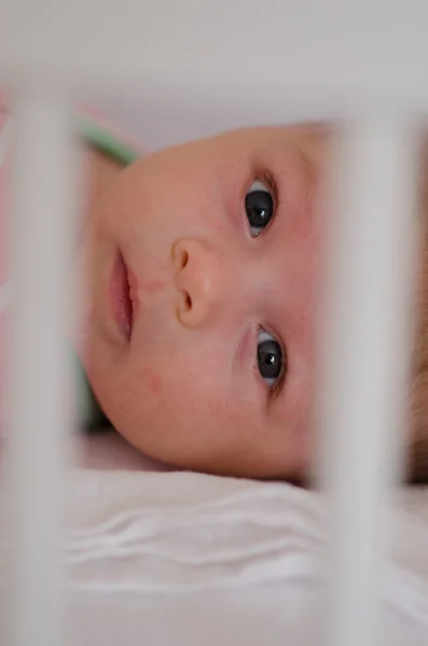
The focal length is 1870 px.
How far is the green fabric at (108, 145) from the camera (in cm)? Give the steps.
Opposite edges: (79, 122), (135, 160)
Actual span ≈ 2.2 cm
Span in the image = sqrt((135 - 79)^2 + (160 - 122)^2) = 68 px
Depth = focal length * actual span / span in the image = 1870 * 2.2 / 68 = 60.5 cm
